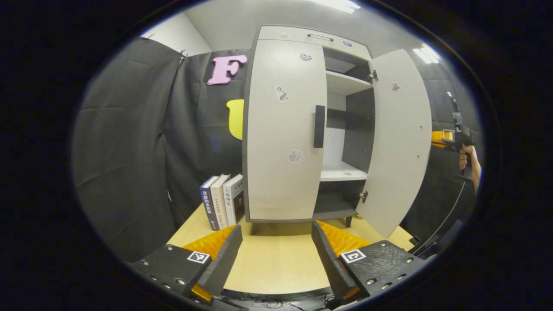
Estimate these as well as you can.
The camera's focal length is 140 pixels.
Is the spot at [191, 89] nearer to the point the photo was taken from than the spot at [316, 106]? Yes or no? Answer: No.
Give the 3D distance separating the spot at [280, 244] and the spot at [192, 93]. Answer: ~1022 mm.
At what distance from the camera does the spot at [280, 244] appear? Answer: ~401 mm.
